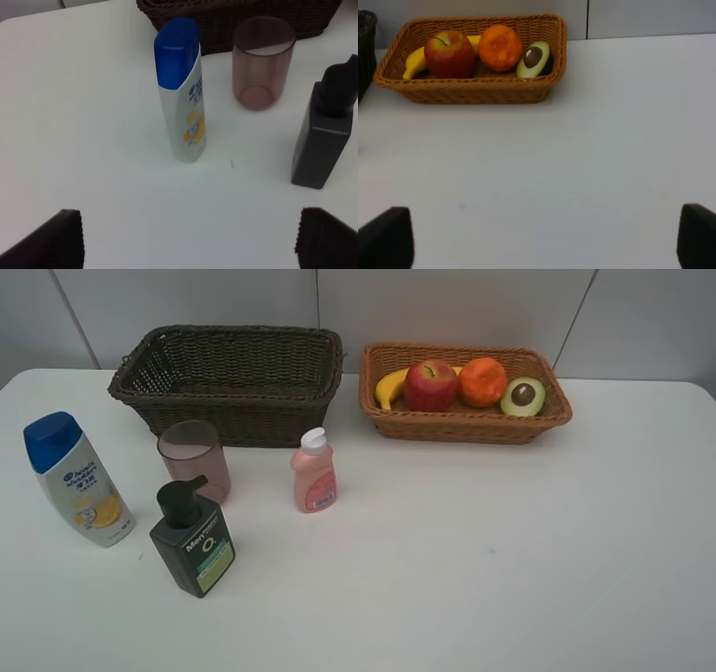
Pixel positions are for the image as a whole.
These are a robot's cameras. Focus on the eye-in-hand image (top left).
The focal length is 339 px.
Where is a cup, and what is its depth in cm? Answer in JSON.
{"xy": [261, 61], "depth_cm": 37.0}
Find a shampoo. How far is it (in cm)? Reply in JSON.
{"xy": [182, 92], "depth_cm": 31.1}
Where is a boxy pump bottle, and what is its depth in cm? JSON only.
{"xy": [328, 134], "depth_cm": 29.5}
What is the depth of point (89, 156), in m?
0.431
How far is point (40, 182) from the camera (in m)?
0.416
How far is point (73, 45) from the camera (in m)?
0.557
